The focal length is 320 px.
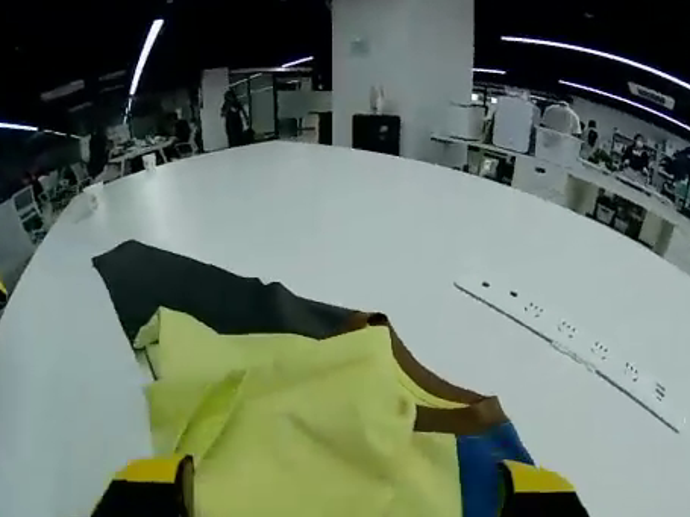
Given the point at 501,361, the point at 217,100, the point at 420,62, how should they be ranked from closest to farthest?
1. the point at 501,361
2. the point at 420,62
3. the point at 217,100

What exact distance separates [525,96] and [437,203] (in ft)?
6.11

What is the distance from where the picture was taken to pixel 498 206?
0.62m

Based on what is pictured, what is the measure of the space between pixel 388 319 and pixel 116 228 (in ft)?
1.94

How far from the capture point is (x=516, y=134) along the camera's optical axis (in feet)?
5.95

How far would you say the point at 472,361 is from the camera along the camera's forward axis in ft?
0.76

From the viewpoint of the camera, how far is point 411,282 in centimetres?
33.7

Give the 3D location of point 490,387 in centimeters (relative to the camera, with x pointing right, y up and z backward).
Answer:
(10.9, -9.2, -20.6)

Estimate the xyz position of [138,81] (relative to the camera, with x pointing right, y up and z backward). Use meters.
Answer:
(-3.445, 3.264, -4.073)

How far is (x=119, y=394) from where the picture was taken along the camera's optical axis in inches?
7.37

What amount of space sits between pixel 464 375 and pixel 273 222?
378mm

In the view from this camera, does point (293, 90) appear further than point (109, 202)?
Yes

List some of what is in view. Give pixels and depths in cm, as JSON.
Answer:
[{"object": "yellow garment", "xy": [305, 487], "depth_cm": 13.5}, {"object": "white power strip", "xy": [578, 358], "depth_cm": 22.7}, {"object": "dark grey mat", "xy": [193, 297], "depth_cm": 30.6}, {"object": "white table", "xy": [337, 228], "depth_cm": 47.4}]

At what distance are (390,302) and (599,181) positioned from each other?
221.1 cm

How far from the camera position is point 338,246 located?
41.7 cm

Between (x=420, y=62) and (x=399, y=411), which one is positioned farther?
(x=420, y=62)

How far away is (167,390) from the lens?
0.15 m

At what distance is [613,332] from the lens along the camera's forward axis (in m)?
0.26
